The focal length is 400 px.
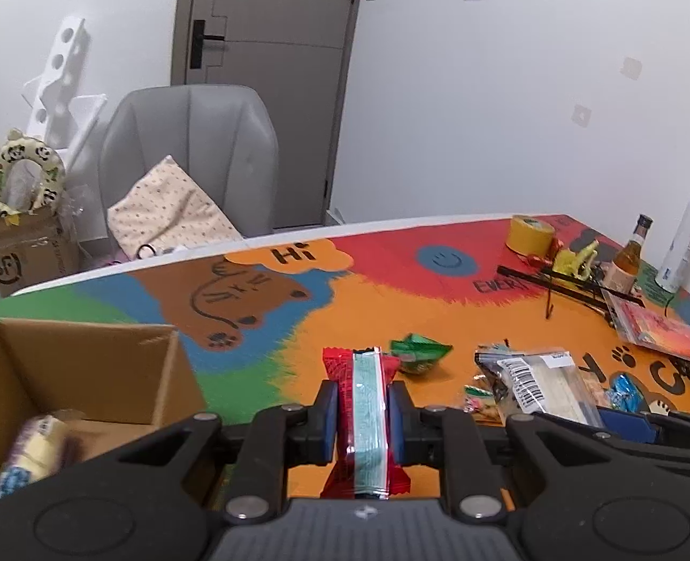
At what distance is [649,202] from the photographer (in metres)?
0.73

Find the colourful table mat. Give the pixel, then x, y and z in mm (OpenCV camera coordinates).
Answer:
(368, 280), at (30, 0, 499)

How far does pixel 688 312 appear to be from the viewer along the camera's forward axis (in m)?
0.56

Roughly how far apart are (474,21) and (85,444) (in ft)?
4.75

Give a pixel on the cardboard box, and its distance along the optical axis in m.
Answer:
(68,366), 0.229 m

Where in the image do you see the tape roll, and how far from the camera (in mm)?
(530, 234), 607 mm

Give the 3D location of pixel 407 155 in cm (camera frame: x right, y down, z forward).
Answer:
(25.0, -50.7, 155.1)

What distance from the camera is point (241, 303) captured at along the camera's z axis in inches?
16.92

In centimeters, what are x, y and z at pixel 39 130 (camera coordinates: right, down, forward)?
(-126.5, -62.7, 119.8)

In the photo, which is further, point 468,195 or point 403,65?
point 403,65

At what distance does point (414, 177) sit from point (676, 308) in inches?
44.40

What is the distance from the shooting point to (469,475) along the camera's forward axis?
0.223 feet

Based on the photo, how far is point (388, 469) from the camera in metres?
0.11

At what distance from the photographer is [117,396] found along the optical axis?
0.25m

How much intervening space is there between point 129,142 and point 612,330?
1076 millimetres

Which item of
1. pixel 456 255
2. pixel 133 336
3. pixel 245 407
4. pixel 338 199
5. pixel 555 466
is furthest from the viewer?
pixel 338 199

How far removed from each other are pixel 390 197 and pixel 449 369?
1405 millimetres

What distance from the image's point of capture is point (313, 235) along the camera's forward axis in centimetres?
58.8

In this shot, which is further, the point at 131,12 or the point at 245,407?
the point at 131,12

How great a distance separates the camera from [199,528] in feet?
0.17
